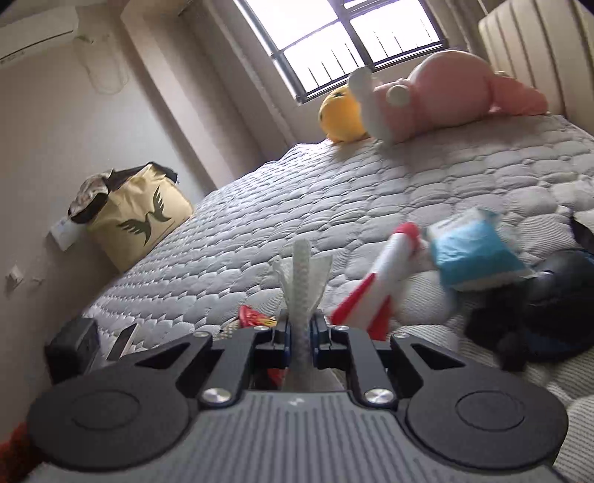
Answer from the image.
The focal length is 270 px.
Find a yellow bag and give the pixel.
(x=141, y=216)
Where in the image can you see a yellow plush?
(x=340, y=115)
